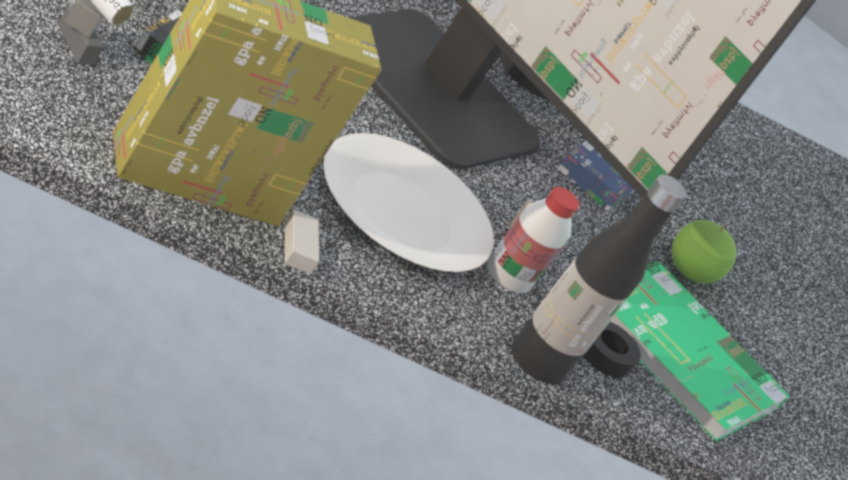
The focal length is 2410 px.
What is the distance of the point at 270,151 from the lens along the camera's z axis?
7.033ft

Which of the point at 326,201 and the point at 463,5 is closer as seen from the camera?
the point at 326,201

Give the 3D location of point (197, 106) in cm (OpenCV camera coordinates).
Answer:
(-19.7, -11.6, 209.5)

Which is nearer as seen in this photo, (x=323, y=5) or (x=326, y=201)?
(x=326, y=201)

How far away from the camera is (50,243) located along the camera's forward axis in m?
3.253

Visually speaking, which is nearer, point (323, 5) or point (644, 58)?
point (644, 58)

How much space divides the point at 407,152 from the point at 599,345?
275 mm

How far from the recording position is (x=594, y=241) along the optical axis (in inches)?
85.89

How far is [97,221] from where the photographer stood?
3.340 meters

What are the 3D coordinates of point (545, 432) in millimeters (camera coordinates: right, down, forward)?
(177, 281, 3522)

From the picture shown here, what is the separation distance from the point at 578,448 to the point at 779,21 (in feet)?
4.515

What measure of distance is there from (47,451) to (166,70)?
3.209 feet

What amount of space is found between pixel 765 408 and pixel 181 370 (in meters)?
1.054

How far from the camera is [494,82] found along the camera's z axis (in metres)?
2.610

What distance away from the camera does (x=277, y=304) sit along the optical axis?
134.41 inches

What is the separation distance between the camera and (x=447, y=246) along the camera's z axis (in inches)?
91.23

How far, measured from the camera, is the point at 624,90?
2379 millimetres
